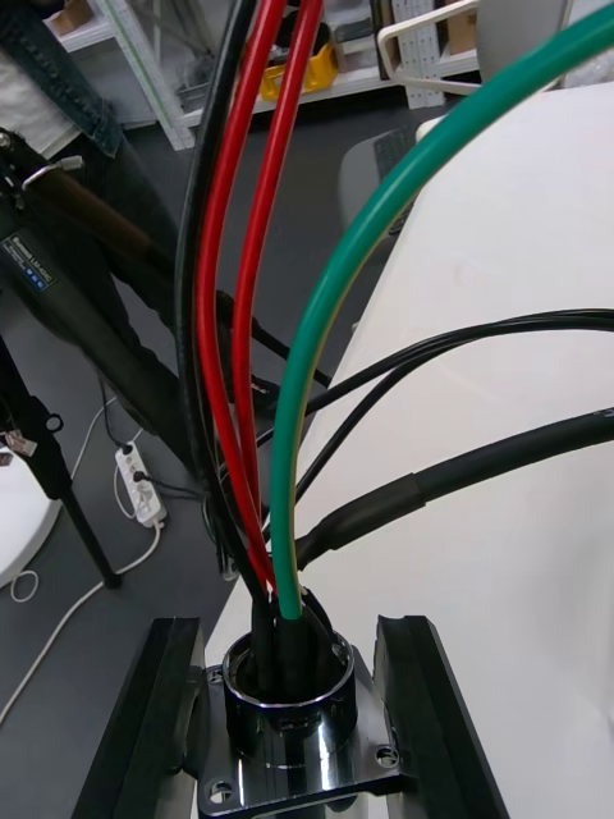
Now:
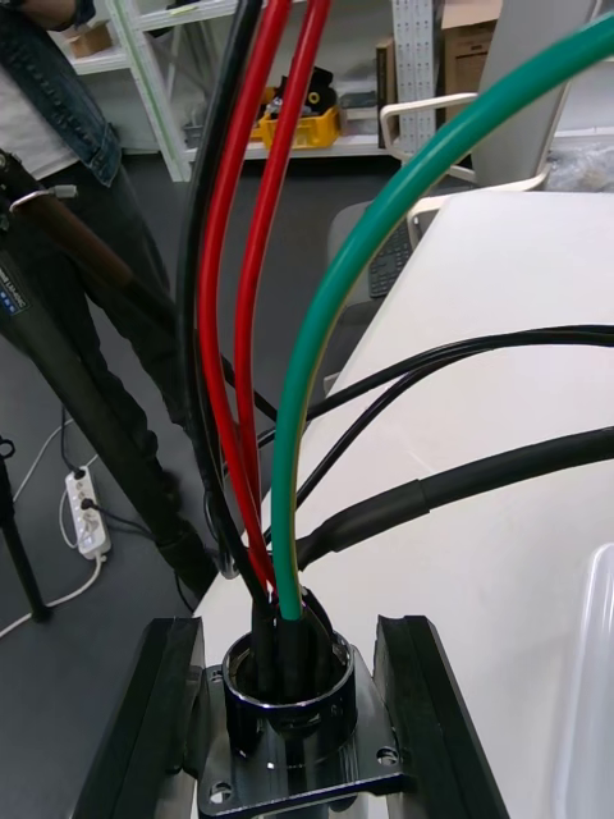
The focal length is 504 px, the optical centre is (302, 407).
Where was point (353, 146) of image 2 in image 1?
[354, 82]
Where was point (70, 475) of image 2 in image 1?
[119, 451]
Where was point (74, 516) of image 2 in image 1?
[128, 488]
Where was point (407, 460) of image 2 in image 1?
[442, 381]
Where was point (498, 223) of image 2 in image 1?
[514, 131]
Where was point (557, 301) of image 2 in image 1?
[584, 201]
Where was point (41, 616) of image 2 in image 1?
[112, 583]
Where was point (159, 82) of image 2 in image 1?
[146, 47]
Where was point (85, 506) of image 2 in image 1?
[137, 478]
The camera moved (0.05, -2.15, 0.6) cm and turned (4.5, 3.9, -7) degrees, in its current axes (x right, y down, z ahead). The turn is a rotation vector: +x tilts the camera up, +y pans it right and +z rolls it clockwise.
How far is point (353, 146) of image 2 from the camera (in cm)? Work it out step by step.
In image 1: (354, 82)
Lens distortion: small
Corrected for the turn = (354, 82) rotated by (-4.5, -3.9, 7) degrees = (353, 143)
Parallax in y = 143 - 146 = -3 px, too small to triangulate
Depth by eye ≈ 236.1 cm
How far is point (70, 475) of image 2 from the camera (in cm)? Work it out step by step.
In image 1: (119, 451)
Lens distortion: small
Corrected for the turn = (119, 451) rotated by (-4.5, -3.9, 7) degrees = (71, 467)
Parallax in y = 467 - 475 = -8 px, too small to triangulate
Depth by eye ≈ 127.0 cm
